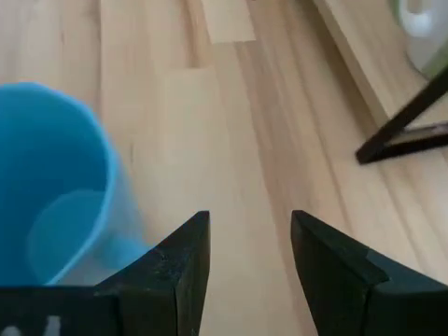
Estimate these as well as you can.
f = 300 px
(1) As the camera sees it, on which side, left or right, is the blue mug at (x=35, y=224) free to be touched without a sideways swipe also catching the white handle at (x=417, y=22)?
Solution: left
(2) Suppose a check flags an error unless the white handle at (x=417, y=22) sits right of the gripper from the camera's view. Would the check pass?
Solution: yes
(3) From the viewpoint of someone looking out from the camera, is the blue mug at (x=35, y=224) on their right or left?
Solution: left
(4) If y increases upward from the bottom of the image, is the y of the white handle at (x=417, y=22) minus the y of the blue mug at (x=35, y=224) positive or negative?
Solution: positive
